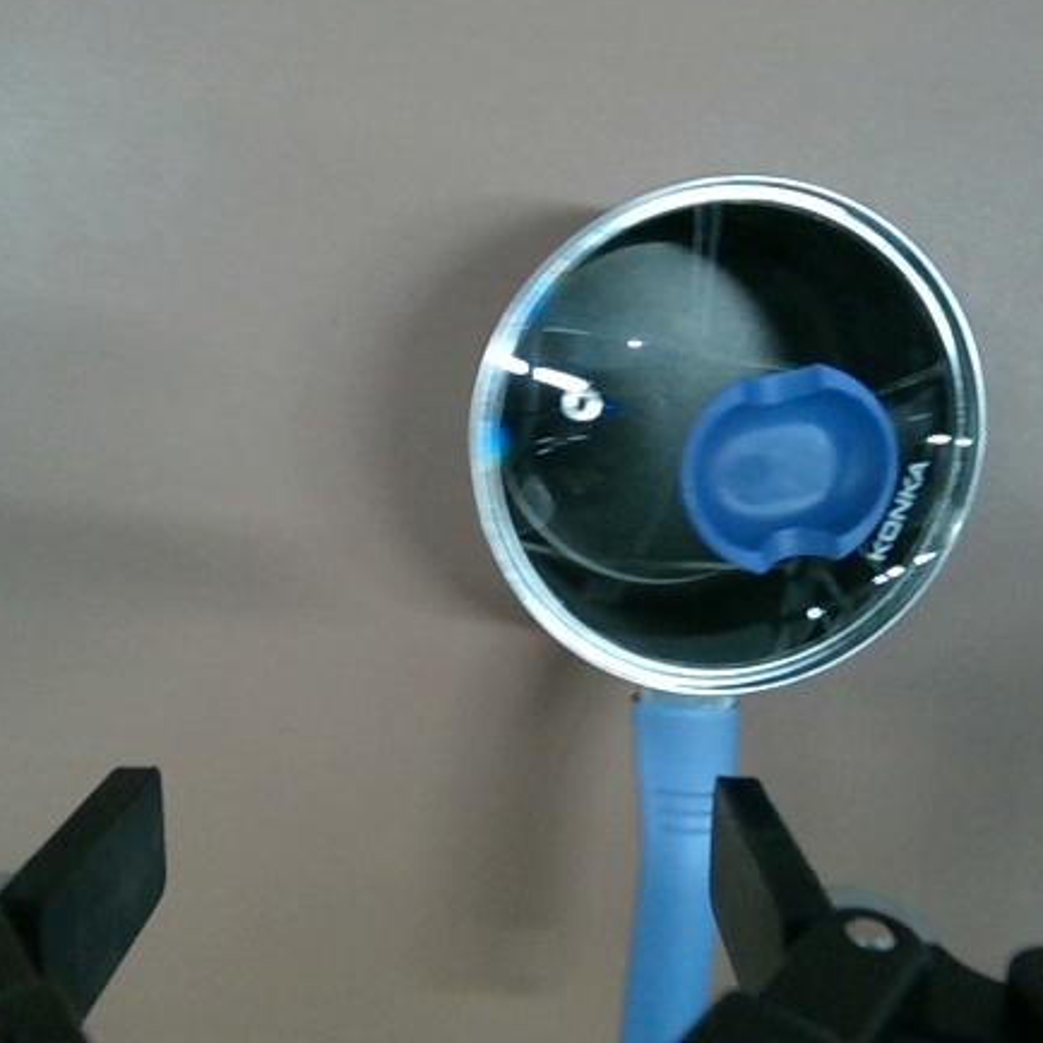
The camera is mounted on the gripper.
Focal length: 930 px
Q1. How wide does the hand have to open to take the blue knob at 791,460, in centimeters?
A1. 6.2 centimeters

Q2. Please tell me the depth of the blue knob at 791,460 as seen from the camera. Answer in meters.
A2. 0.262 meters

